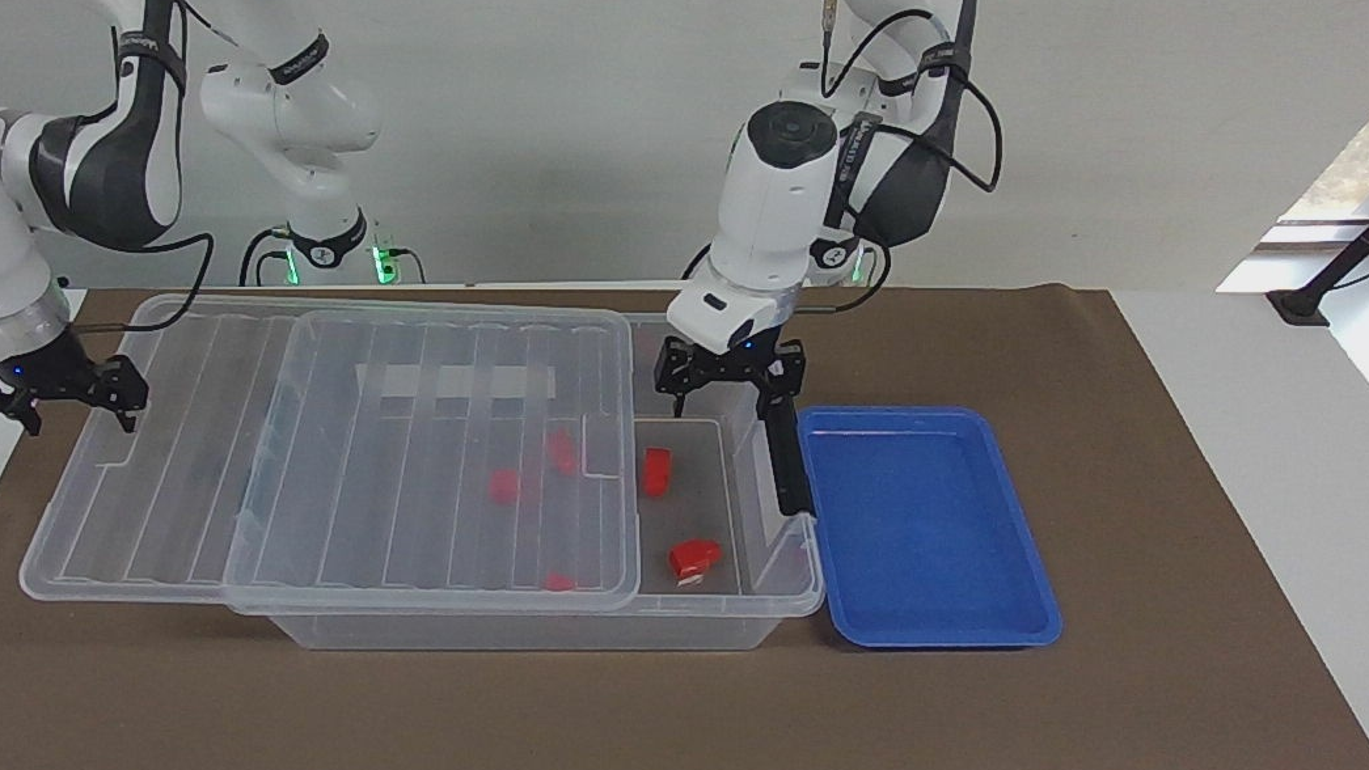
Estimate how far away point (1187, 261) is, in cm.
211.3
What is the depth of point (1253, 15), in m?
1.58
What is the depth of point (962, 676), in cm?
89.8
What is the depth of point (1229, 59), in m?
1.66
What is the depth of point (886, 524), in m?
1.01
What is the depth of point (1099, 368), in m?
1.18
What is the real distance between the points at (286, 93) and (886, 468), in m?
0.93
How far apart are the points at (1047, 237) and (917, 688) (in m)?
1.59
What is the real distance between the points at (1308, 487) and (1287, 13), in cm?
111.4
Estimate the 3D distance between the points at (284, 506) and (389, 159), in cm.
117.9
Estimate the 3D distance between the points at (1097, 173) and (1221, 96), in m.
0.26
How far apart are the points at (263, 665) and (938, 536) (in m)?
0.81
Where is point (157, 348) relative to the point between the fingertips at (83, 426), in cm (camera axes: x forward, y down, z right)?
5.9, -8.9, 4.9
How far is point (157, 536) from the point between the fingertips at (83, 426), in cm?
18.0
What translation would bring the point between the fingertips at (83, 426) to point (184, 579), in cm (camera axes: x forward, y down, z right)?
-10.3, 14.6, 15.8
